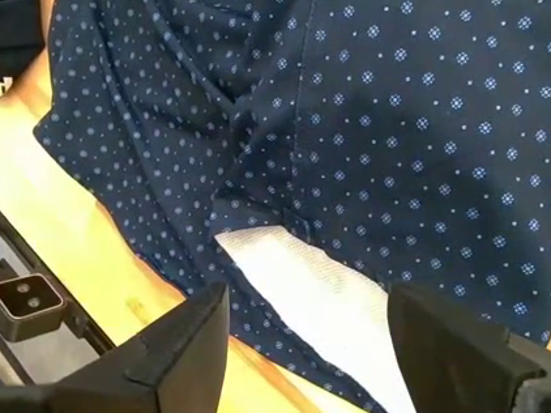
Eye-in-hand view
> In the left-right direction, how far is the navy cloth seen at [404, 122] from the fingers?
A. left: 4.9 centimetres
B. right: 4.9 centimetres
B.
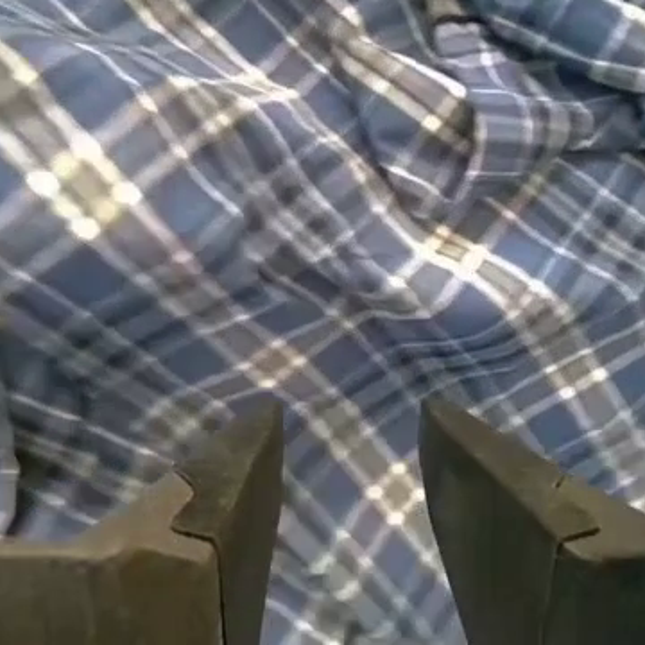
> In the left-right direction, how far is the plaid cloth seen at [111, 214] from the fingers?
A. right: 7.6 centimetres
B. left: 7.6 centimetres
B.
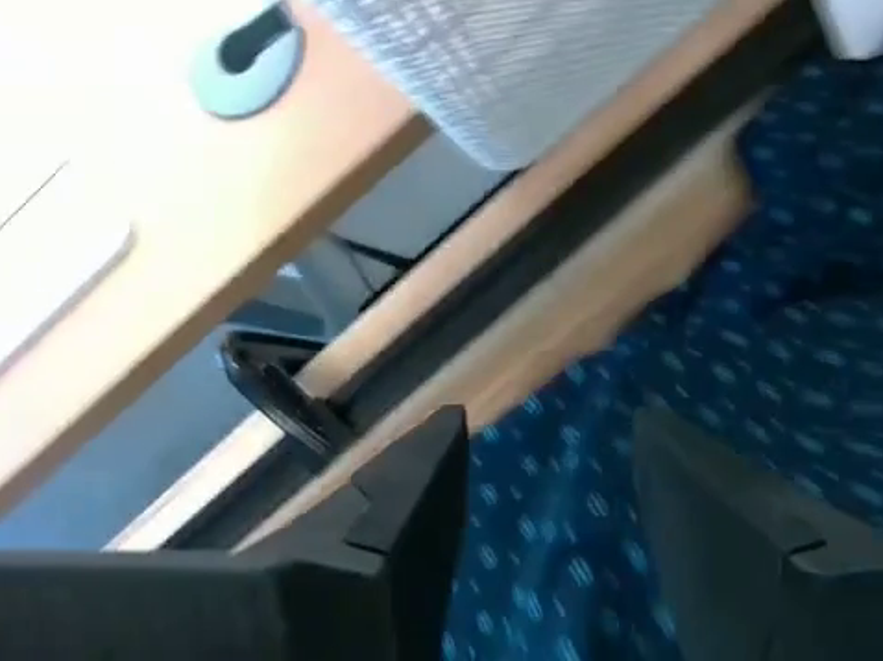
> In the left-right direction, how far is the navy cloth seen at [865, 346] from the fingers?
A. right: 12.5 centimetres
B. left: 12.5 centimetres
A.
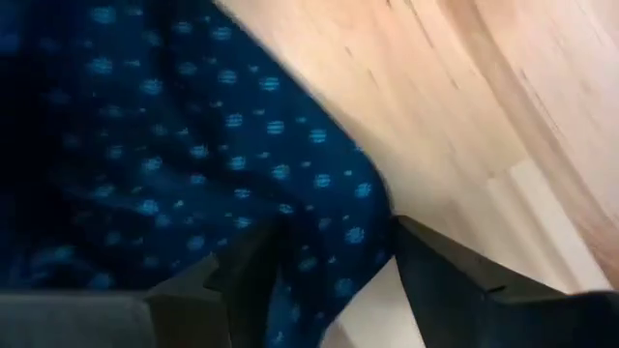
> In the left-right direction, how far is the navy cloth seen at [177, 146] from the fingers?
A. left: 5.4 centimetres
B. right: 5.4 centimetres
A.
